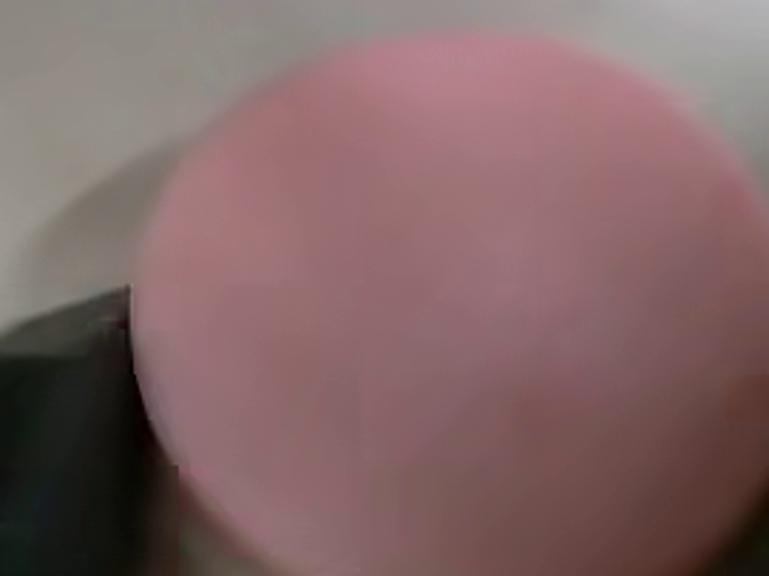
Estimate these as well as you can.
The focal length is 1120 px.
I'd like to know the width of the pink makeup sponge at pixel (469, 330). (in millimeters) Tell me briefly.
About 53 mm, judging by the image.
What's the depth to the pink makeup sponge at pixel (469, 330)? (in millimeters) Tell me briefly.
The depth is 85 mm.
